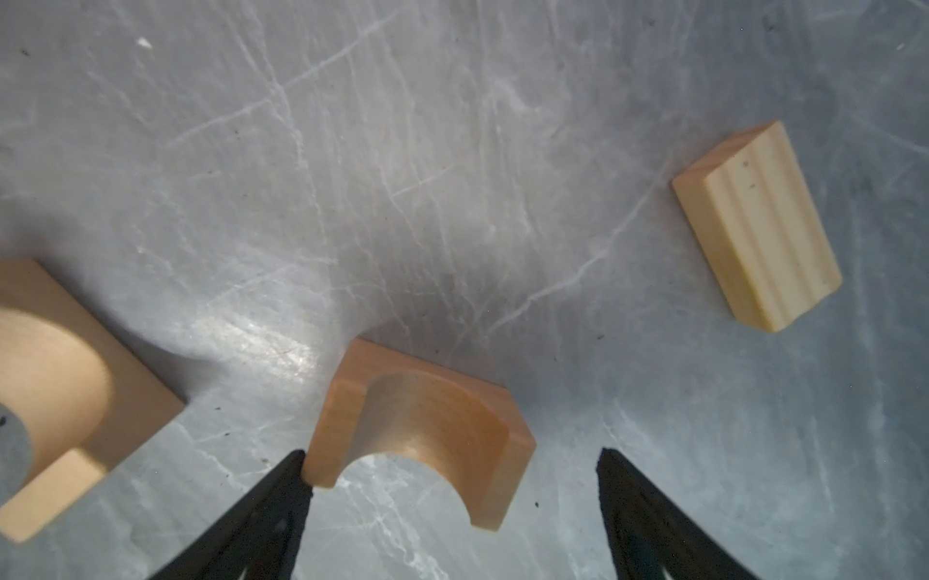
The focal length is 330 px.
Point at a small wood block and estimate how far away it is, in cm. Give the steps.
Pixel: (743, 194)
Endpoints: (722, 143), (802, 314)
Apparent size = sqrt((802 - 722)**2 + (314 - 143)**2) = 189 px
True size ~ 6.1 cm
Depth = focal length * true size / apparent size = 330 * 6.1 / 189 = 10.7 cm
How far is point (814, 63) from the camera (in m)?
0.111
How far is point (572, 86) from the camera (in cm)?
10.4
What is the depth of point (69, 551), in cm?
11.4
